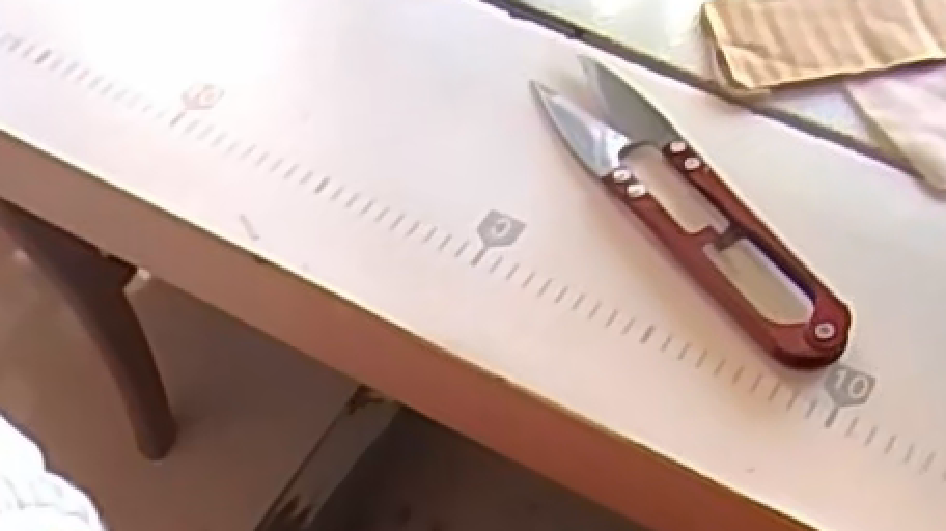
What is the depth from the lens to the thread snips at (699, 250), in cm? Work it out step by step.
Edge pixels: (543, 84), (819, 370)
Actual size parallel to the image plane ≈ 10.6 cm
Apparent size = √((819 - 543)² + (370 - 84)²) = 397 px
Focal length ≈ 1170 px
Depth = focal length × actual size / apparent size = 1170 × 10.6 / 397 = 31.2 cm
